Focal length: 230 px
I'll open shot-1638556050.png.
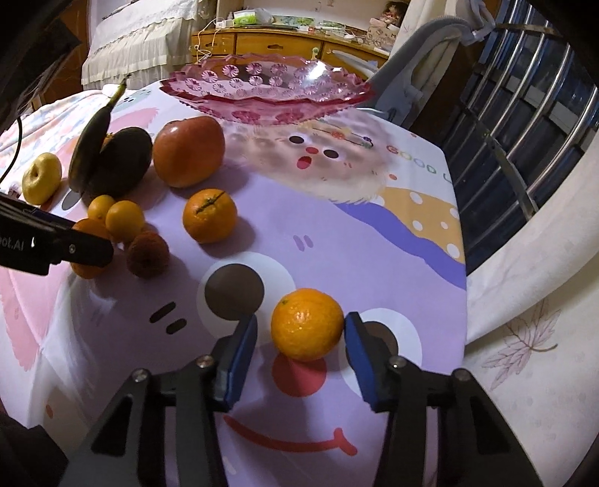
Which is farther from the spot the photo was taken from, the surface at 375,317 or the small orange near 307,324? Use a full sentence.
Between the surface at 375,317 and the small orange near 307,324, the object deeper in the scene is the surface at 375,317.
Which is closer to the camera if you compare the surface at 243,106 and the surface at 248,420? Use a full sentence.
Of the two, the surface at 243,106 and the surface at 248,420, the one nearest the camera is the surface at 248,420.
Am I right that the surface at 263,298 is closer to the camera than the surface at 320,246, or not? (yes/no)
Yes
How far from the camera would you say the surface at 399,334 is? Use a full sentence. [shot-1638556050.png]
In camera coordinates, the surface at 399,334 has a depth of 14.3 cm.
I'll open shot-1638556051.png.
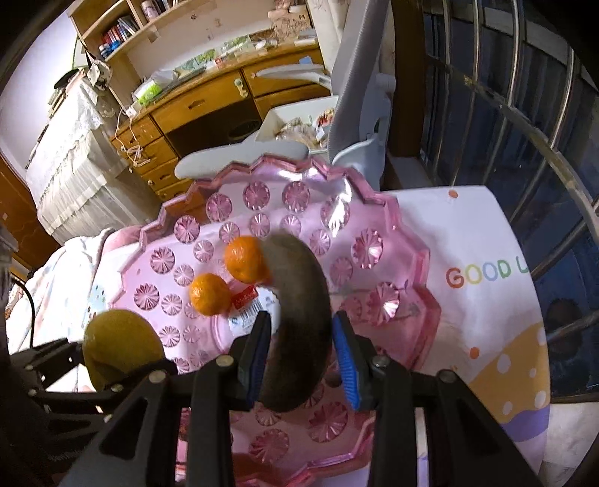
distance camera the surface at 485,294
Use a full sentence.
Along the camera's viewing axis, the surface at 485,294 is 15.7 cm out.
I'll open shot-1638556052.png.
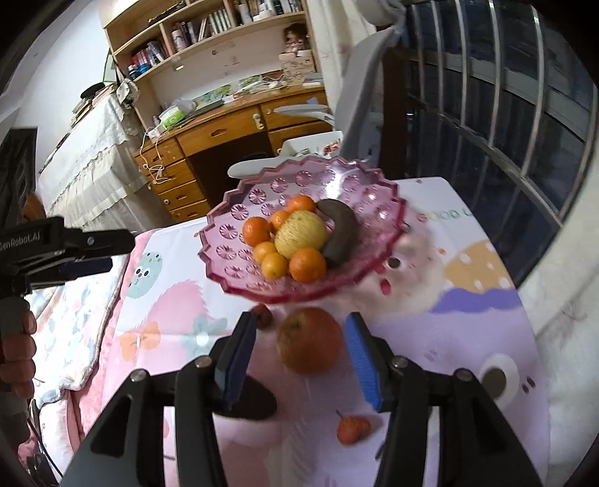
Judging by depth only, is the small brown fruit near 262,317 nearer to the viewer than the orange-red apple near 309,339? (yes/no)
No
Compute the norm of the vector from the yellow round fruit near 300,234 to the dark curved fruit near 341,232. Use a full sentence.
Taking depth into account, the yellow round fruit near 300,234 and the dark curved fruit near 341,232 are 5.5 cm apart.
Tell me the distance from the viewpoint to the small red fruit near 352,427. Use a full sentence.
Along the camera's viewing axis, the small red fruit near 352,427 is 15.6 cm out.
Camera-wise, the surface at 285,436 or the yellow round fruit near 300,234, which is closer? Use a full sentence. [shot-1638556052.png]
Comparing the surface at 285,436 with the yellow round fruit near 300,234, the nearer to the camera is the surface at 285,436.
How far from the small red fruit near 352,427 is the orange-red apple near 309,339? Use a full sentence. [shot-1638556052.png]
The actual distance between the orange-red apple near 309,339 and the small red fruit near 352,427 is close to 9.2 cm.
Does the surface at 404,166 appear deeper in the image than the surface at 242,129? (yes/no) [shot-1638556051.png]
No
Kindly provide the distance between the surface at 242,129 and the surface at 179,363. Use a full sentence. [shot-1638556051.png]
Measured point to point, the surface at 242,129 and the surface at 179,363 are 146.1 cm apart.
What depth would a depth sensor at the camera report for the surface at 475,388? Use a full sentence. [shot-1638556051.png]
Looking through the camera, the surface at 475,388 is about 12.2 cm away.
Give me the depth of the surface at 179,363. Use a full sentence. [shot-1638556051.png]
Measured from the camera, the surface at 179,363 is 17.6 cm away.
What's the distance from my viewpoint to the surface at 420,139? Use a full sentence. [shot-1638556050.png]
The camera sees the surface at 420,139 at a depth of 31.5 cm.
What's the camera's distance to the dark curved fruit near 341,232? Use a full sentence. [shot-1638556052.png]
The dark curved fruit near 341,232 appears at a camera distance of 28.2 cm.
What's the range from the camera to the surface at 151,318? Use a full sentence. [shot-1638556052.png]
From where the picture was taken, the surface at 151,318 is about 31.2 cm away.
